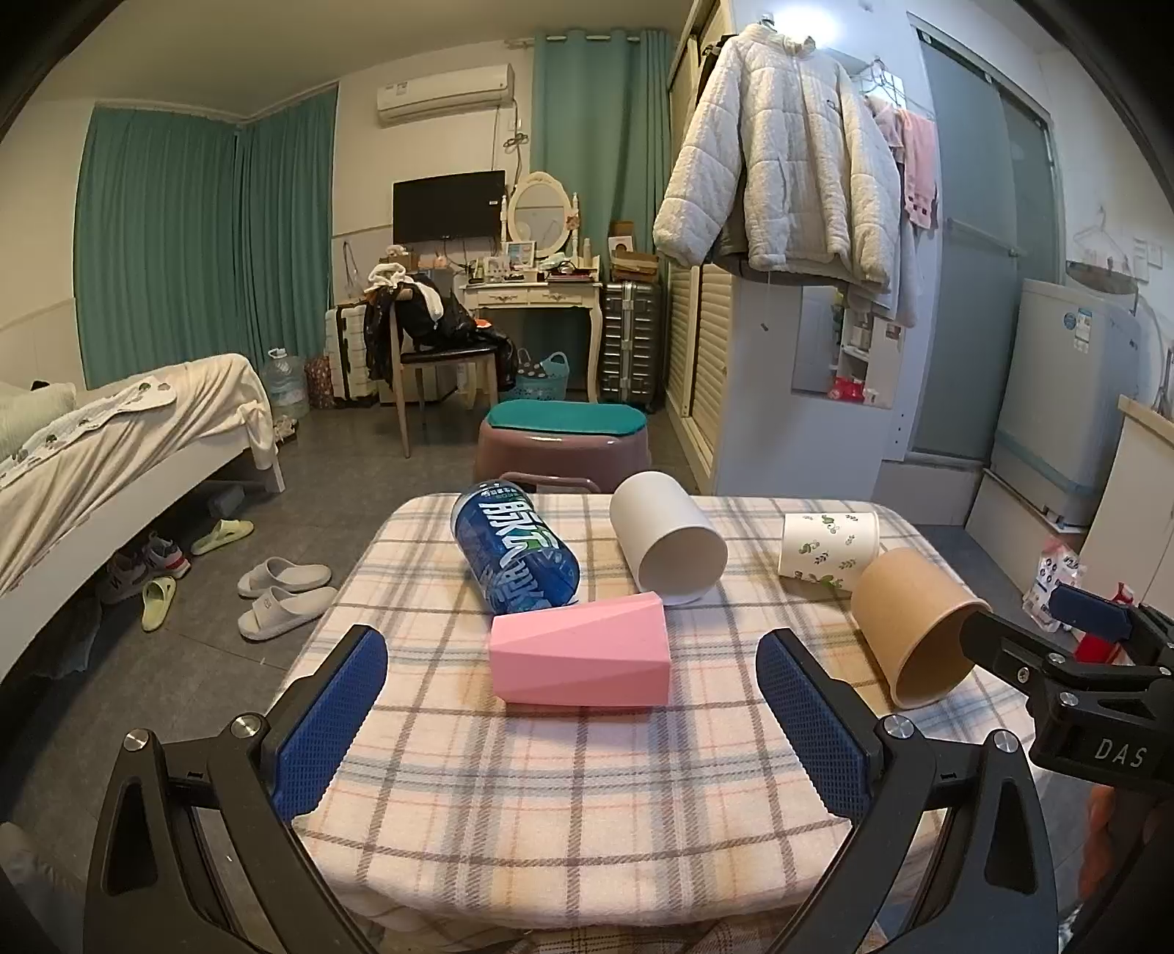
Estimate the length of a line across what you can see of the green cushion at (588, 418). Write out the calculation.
Actual size ≈ 30.6 cm
Endpoints: (489, 413), (646, 421)
Size in the image = √((646 − 489)² + (421 − 413)²) = 157 px
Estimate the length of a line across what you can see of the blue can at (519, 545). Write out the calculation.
Actual size ≈ 6.1 cm
Endpoints: (472, 569), (550, 530)
Size in the image = √((550 − 472)² + (569 − 530)²) = 87 px
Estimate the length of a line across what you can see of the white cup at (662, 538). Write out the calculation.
Actual size ≈ 11.1 cm
Endpoints: (621, 484), (704, 594)
Size in the image = √((704 − 621)² + (594 − 484)²) = 138 px
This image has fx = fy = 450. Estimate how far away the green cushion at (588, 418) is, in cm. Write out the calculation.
Depth = focal length × actual size ÷ size in the image = 450 × 30.6 ÷ 157 = 87.7 cm
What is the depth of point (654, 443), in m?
2.061
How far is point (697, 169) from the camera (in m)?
0.756
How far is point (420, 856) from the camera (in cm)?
15.7
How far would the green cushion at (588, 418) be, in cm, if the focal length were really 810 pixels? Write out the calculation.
Depth = focal length × actual size ÷ size in the image = 810 × 30.6 ÷ 157 = 157.9 cm
